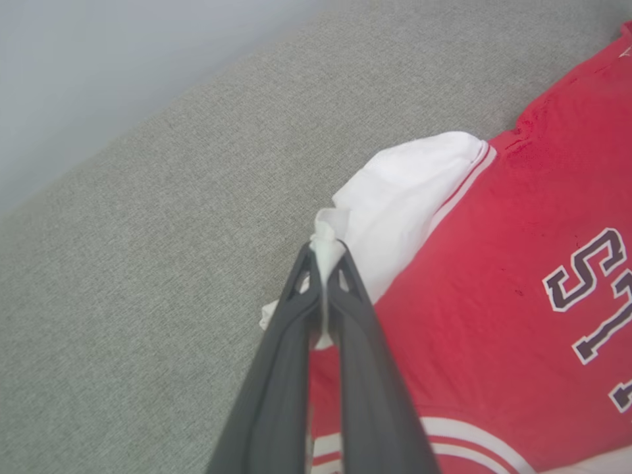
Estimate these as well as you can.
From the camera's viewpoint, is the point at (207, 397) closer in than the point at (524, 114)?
yep
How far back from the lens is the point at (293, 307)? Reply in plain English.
Approximately 7.7 cm.
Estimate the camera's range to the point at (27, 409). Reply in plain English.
19.8 cm.
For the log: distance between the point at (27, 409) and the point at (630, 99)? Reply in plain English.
It's about 46.5 cm.
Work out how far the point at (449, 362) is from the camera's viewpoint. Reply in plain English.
Approximately 17.9 cm.
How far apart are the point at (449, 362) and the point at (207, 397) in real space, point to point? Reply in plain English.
I get 13.8 cm.
